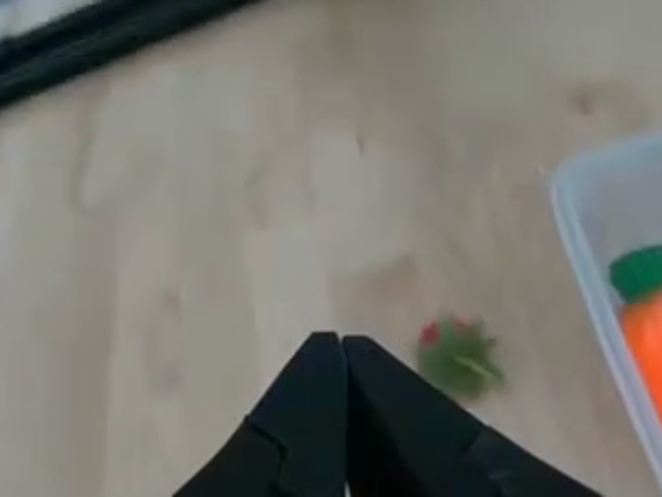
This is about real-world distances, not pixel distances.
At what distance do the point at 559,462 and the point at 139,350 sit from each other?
0.785 feet

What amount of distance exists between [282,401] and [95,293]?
40.1 centimetres

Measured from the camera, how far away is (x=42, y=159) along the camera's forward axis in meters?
0.558

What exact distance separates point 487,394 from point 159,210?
256mm

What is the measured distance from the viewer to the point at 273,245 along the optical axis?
42.8cm

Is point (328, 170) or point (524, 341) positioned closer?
point (524, 341)

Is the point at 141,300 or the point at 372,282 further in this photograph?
the point at 141,300

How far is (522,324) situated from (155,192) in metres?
0.268

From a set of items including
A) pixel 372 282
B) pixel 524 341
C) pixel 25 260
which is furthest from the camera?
pixel 25 260

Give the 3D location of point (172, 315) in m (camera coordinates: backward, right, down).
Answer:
(-0.424, -0.096, 0.040)

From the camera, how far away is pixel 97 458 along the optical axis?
1.257ft

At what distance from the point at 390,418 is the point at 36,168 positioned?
1.767 ft

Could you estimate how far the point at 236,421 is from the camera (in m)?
0.370

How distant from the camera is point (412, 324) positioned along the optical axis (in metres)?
0.368

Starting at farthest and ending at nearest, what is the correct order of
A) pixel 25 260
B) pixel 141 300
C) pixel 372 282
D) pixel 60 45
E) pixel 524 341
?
pixel 60 45, pixel 25 260, pixel 141 300, pixel 372 282, pixel 524 341

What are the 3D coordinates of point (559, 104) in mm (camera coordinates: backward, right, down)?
(-416, 130, -82)

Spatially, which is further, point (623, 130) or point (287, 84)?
point (287, 84)

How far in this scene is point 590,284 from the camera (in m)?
0.290

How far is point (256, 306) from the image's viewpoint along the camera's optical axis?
1.335 feet

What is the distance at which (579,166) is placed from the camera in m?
0.324

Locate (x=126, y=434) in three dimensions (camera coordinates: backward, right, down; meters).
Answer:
(-0.387, -0.114, 0.103)

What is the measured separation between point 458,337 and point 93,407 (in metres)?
0.217

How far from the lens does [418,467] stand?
6.8cm
